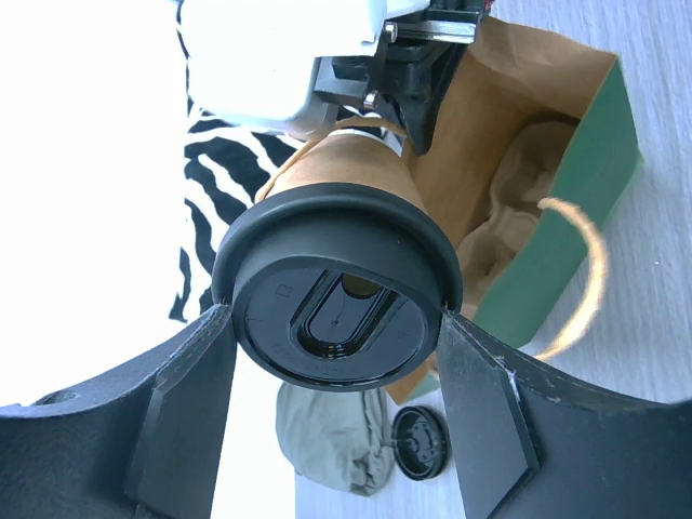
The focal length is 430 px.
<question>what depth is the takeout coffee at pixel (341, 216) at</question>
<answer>Around 5.1 inches.</answer>
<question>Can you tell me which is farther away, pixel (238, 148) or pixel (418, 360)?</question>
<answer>Pixel (238, 148).</answer>
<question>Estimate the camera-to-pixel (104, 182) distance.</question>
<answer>Around 27.4 inches.</answer>
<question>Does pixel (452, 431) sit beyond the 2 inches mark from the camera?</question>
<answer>Yep.</answer>
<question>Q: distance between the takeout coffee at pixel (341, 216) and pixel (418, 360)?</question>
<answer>Around 2.3 inches.</answer>
